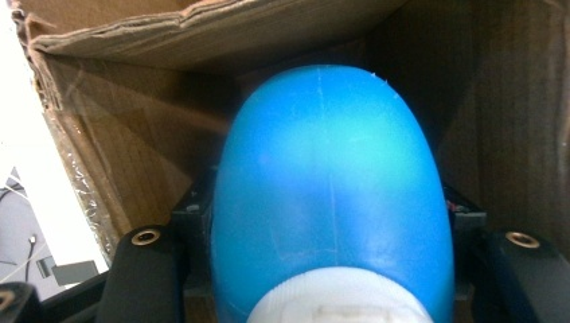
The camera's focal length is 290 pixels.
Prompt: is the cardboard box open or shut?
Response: it's open

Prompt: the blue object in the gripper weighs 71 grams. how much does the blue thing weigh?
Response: 71 grams

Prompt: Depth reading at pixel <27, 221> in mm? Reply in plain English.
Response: The camera is separated from pixel <27, 221> by 1060 millimetres.

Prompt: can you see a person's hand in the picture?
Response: no, no hand in view

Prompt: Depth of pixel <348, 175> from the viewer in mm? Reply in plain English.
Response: The picture puts pixel <348, 175> at a depth of 67 millimetres.

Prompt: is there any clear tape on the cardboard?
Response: yes, there's shiny clear tape along the left edge of the box.

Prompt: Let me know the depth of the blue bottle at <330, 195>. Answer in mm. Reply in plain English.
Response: In camera coordinates, the blue bottle at <330, 195> has a depth of 66 millimetres.

